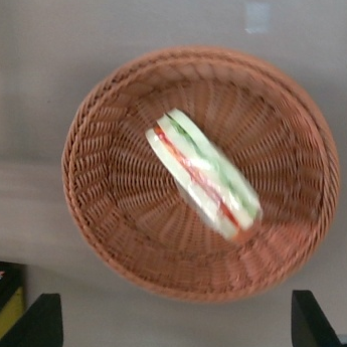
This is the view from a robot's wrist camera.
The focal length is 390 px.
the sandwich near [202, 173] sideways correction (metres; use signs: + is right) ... 0.013
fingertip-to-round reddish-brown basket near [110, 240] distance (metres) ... 0.316
